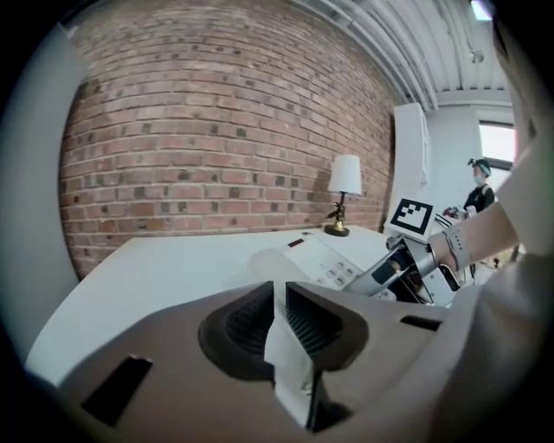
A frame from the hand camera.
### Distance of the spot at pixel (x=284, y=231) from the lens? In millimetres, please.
About 603 millimetres from the camera.

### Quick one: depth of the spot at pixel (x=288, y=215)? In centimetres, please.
Its depth is about 61.3 centimetres.

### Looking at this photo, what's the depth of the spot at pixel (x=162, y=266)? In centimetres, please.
It's 25.1 centimetres away.

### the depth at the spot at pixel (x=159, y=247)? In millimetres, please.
The camera is 322 millimetres from the spot at pixel (x=159, y=247).

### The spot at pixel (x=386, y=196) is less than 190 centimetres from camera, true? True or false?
true

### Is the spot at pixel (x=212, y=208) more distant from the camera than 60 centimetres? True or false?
false

